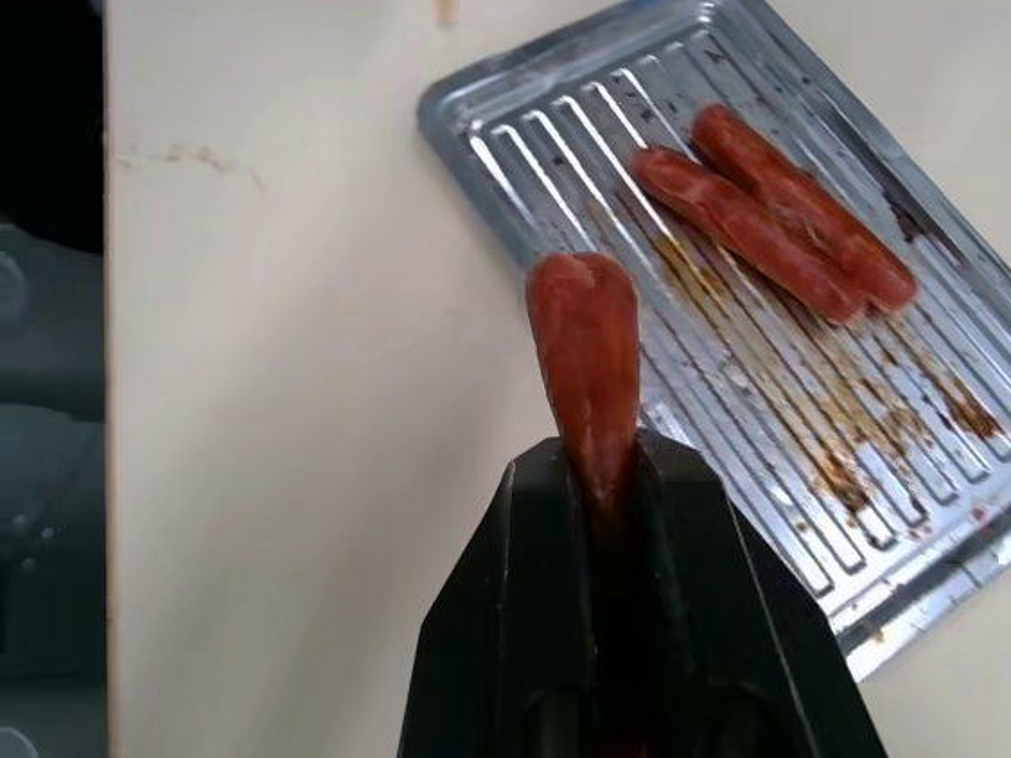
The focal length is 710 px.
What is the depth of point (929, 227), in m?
0.243
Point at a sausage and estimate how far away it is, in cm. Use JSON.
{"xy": [724, 139], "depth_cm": 23.6}
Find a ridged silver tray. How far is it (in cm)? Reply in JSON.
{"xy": [907, 449], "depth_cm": 22.3}
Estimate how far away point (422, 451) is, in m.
0.220
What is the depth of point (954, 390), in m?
0.229
